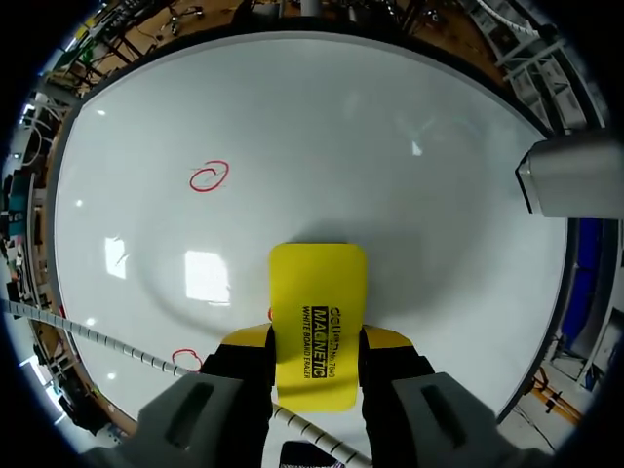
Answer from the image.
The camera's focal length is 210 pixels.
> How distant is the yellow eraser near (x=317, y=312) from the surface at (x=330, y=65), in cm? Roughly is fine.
Best guess: 18 cm.
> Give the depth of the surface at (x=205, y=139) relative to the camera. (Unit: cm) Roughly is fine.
Roughly 12 cm from the viewpoint.
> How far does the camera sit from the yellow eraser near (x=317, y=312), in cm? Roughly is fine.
Close to 10 cm.
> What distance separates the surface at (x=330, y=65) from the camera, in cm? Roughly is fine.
About 12 cm from the camera.
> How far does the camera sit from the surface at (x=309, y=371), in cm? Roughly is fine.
Looks like 9 cm.
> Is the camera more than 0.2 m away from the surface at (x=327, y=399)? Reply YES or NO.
NO
